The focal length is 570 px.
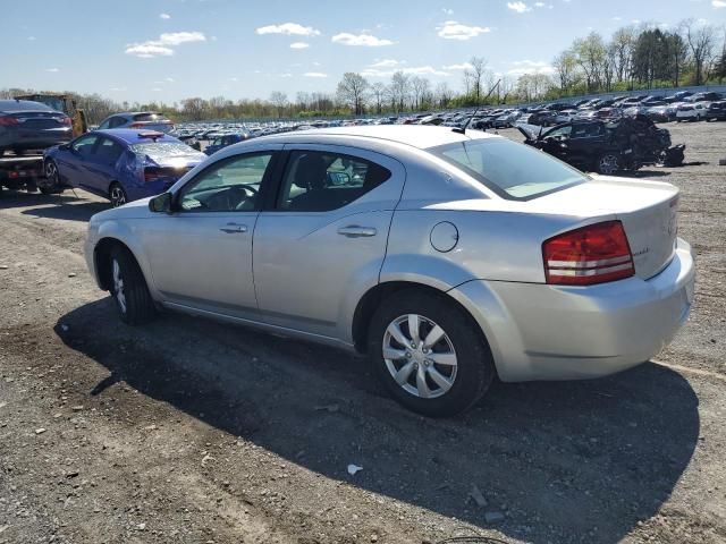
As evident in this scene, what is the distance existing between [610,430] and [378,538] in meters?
1.53

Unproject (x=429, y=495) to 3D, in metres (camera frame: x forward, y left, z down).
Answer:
(2.76, -0.32, 1.07)

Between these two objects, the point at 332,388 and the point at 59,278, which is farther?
the point at 59,278

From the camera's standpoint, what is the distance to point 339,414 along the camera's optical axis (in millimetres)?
3539

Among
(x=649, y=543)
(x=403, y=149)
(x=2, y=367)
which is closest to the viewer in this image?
(x=649, y=543)

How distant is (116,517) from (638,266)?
287 centimetres

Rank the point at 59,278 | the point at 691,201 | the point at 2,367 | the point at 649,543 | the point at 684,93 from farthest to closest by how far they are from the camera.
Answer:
1. the point at 684,93
2. the point at 691,201
3. the point at 59,278
4. the point at 2,367
5. the point at 649,543

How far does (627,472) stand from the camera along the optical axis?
284 centimetres

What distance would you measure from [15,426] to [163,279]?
155cm

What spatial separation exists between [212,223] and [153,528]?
2.25m

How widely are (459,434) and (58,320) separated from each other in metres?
4.11

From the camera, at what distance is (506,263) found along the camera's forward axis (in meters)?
2.95

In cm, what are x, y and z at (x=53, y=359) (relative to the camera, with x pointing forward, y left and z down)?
(454, 244, 70)

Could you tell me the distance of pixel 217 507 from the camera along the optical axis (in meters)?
2.76

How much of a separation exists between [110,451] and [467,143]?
2.89 metres

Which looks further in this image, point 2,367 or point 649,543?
point 2,367

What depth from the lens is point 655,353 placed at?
3125mm

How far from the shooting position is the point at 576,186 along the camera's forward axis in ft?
11.9

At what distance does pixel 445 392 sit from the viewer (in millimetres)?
3283

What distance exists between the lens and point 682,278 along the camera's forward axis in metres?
3.26

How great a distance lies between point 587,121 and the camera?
54.5 ft

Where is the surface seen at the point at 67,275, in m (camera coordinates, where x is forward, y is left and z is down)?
(6.96, 3.58, 0.05)
